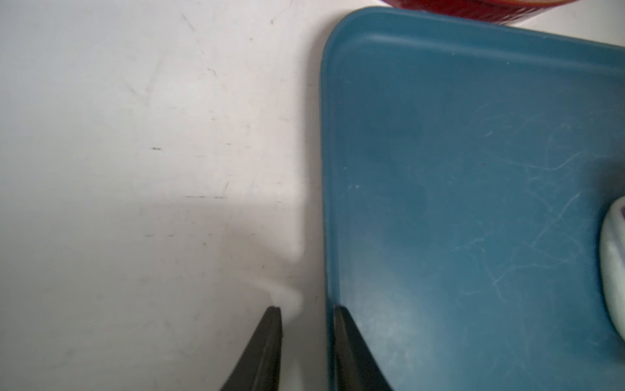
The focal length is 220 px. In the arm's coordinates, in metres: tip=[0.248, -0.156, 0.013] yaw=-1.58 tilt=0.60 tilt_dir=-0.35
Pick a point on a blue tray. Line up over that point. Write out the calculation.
Blue tray: pixel (474, 117)
Spot straight below the gripper: (306, 311)
Error right in the image ≈ 0.093 m
Error up in the image ≈ 0.090 m
Image right, in the arm's axes = (cos(yaw), sin(yaw)) = (cos(-1.58), sin(-1.58)) = (-0.009, -1.000)
Image up, in the arm's axes = (-sin(yaw), cos(yaw)) = (1.000, -0.009)
Move = error right × image right + error up × image up = 0.093 × (-0.009, -1.000) + 0.090 × (1.000, -0.009) = (0.089, -0.094) m
Target = tip + move = (0.248, -0.156) + (0.089, -0.094) = (0.337, -0.250) m
Distance to move = √(0.089² + (-0.094)²) = 0.129 m
Lined up before moving (within 0.02 m)? 0.129 ≥ 0.02, so no
